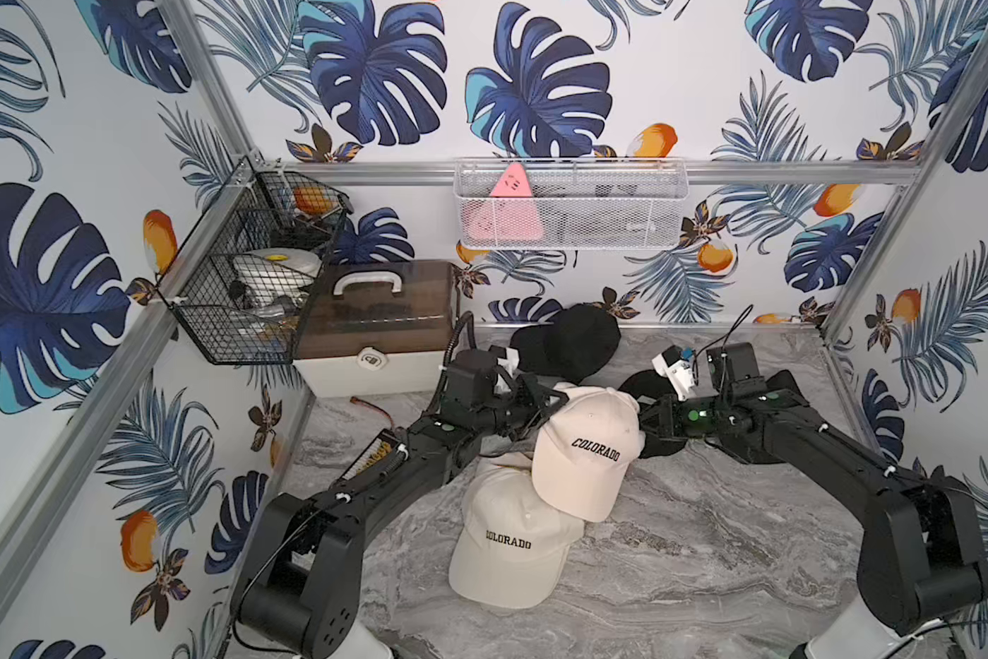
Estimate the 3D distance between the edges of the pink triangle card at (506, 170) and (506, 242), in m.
0.119
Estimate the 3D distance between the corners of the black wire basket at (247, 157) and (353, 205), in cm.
19.3
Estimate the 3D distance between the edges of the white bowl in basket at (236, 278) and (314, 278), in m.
0.123
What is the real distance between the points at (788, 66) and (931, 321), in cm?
50.4
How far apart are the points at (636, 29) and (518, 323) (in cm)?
64.9
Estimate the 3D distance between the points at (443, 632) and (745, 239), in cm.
92.9
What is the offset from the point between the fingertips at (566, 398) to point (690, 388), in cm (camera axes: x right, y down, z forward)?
19.1, -1.6, -3.3
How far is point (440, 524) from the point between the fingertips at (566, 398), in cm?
32.8
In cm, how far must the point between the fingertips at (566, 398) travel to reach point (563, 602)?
33.2
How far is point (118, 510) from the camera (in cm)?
66.7
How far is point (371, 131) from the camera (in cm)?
90.9
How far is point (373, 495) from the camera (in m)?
0.519
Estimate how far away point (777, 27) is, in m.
0.784
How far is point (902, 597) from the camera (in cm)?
46.7
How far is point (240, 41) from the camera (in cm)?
79.7
